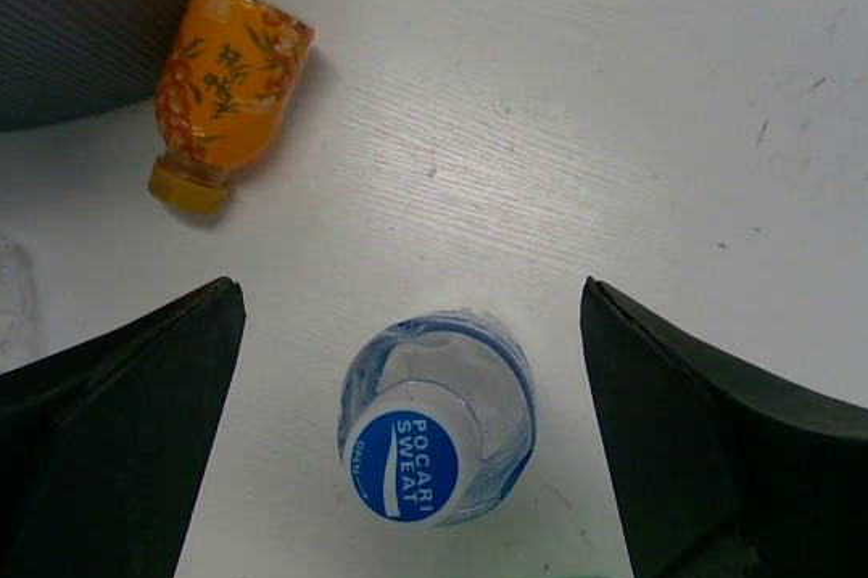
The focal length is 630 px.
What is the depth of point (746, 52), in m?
0.360
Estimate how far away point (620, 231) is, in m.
0.351
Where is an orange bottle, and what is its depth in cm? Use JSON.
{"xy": [240, 49], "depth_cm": 30.7}
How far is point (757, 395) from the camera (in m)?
0.082
